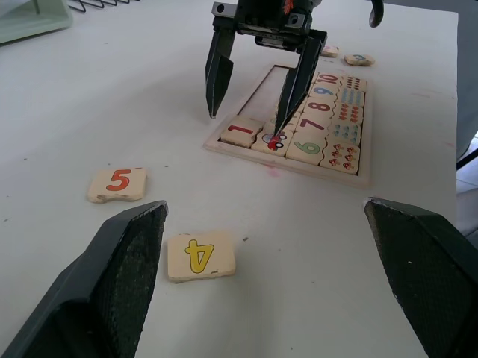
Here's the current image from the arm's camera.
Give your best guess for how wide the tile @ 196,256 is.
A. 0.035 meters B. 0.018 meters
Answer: A
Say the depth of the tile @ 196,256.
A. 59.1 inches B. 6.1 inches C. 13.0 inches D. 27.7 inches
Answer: B
